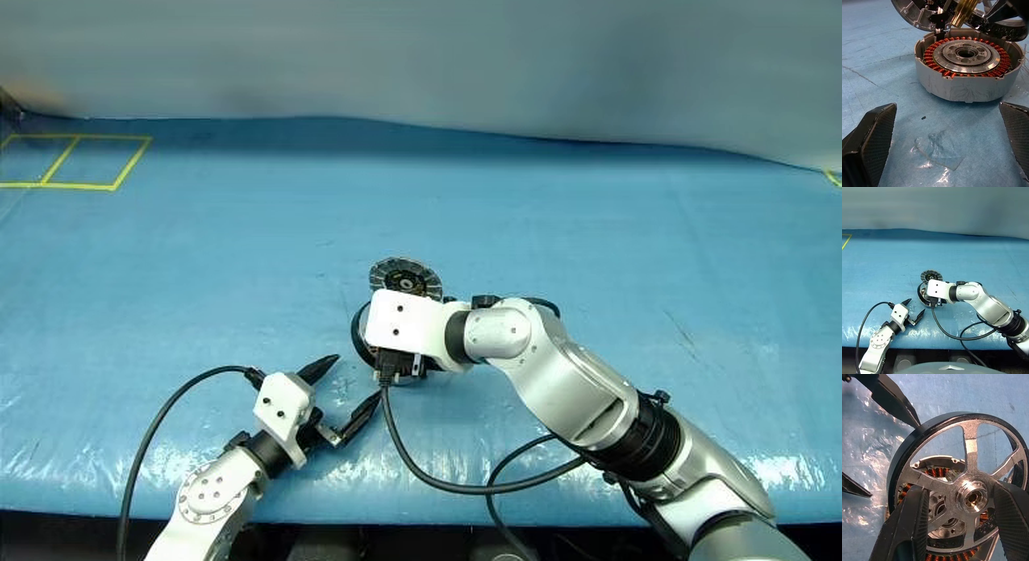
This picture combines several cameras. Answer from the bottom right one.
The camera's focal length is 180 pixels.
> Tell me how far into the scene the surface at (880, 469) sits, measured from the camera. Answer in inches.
6.7 inches
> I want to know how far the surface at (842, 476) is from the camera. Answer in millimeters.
139 millimeters
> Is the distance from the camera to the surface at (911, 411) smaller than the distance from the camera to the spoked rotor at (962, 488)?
nope
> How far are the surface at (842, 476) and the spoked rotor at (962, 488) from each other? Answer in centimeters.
9.7 centimeters
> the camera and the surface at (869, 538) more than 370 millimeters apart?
nope
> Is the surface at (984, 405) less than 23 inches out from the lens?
yep
